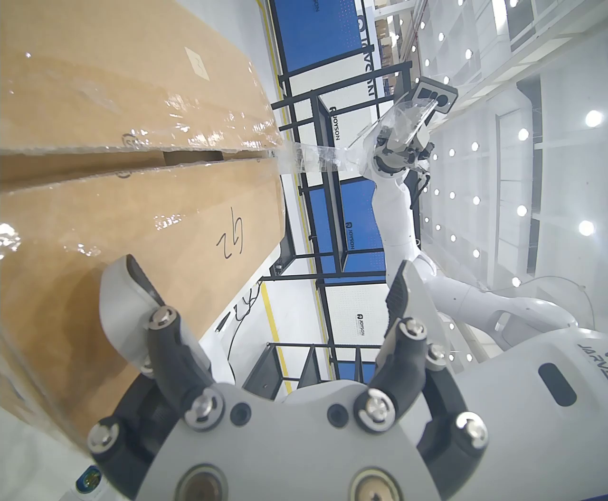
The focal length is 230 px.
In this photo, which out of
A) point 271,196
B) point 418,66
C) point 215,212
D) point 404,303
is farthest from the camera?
point 418,66

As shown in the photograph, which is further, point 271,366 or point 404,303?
point 271,366

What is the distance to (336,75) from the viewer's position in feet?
8.410

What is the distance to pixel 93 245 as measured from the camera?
0.328 feet

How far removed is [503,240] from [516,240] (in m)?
0.191

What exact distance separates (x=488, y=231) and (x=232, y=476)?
18.080 ft

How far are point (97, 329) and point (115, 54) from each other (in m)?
0.136

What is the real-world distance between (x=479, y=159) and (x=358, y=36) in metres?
3.188

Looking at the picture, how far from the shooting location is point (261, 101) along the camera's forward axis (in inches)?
10.91

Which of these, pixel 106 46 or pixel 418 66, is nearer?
pixel 106 46

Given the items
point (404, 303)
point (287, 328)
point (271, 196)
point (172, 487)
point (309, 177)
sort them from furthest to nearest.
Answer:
1. point (309, 177)
2. point (287, 328)
3. point (271, 196)
4. point (404, 303)
5. point (172, 487)

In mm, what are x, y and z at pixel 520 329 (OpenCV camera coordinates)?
(461, 150, 423)

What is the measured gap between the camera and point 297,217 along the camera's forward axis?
308.8 centimetres

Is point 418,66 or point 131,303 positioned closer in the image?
point 131,303

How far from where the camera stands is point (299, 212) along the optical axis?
3.153m

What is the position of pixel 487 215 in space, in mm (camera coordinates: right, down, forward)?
(3649, -733, 4050)

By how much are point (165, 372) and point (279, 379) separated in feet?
6.916

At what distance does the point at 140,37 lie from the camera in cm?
11.9

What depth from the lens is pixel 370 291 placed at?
320.8cm

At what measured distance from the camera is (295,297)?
2.638 m

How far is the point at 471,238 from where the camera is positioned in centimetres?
429.4

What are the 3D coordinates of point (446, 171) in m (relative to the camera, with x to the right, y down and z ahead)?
(3.146, -1.680, 4.462)

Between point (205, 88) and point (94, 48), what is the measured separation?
89 mm
